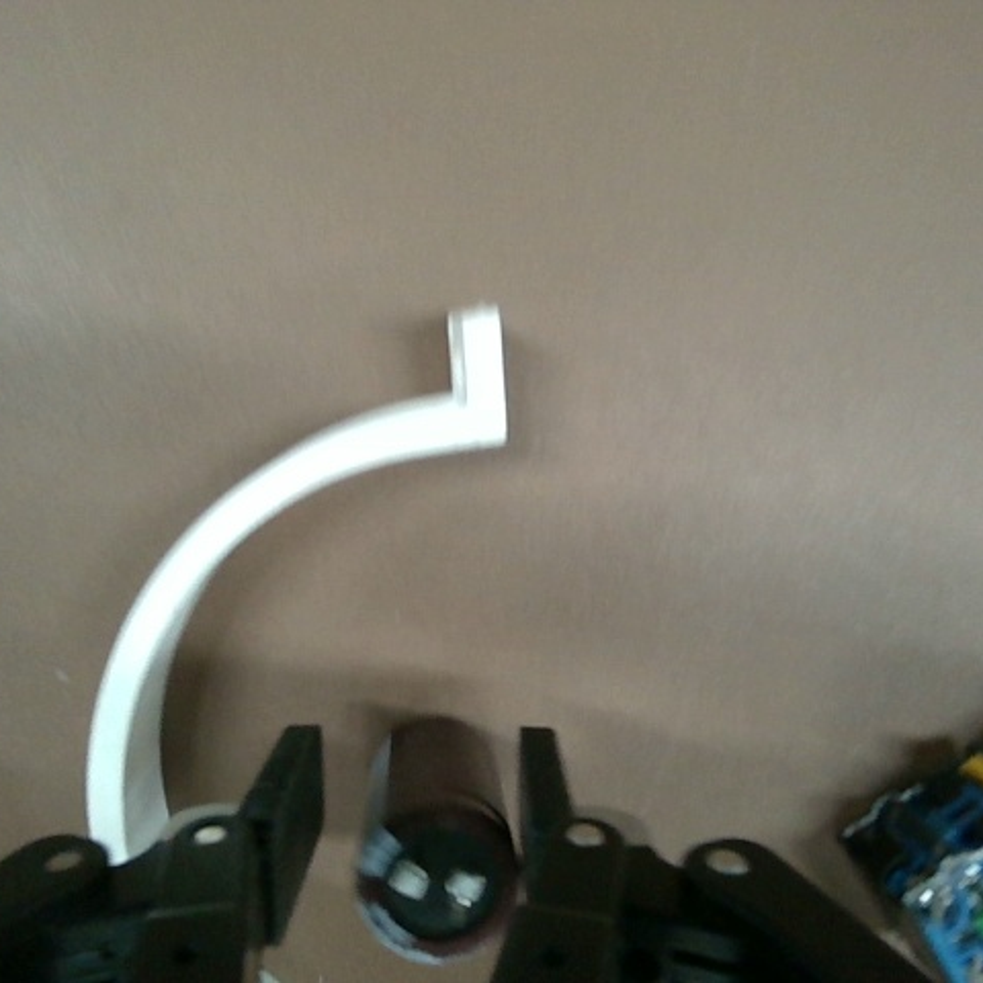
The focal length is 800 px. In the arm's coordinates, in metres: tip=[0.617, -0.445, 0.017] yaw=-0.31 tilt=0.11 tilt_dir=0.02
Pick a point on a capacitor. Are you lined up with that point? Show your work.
Capacitor: pixel (441, 820)
Spot straight below the gripper: (417, 800)
Error right in the image: about 0.003 m
Error up in the image: about 0.009 m (measured in the arm's xy plane; from this camera angle, the point appears below the landing spot)
Image right, in the arm's axes = (cos(yaw), sin(yaw)) = (cos(-0.31), sin(-0.31)) = (0.952, -0.305)
Image up, in the arm's axes = (-sin(yaw), cos(yaw)) = (0.305, 0.952)
Move = error right * image right + error up * image up = 0.003 * (0.952, -0.305) + 0.009 * (0.305, 0.952) = (0.006, 0.008) m
New position = tip + move = (0.617, -0.445) + (0.006, 0.008) = (0.623, -0.437) m
Length of the move = sqrt(0.006^2 + 0.008^2) = 0.010 m
Lined up (within 0.02 m)? 0.010 < 0.02, so yes
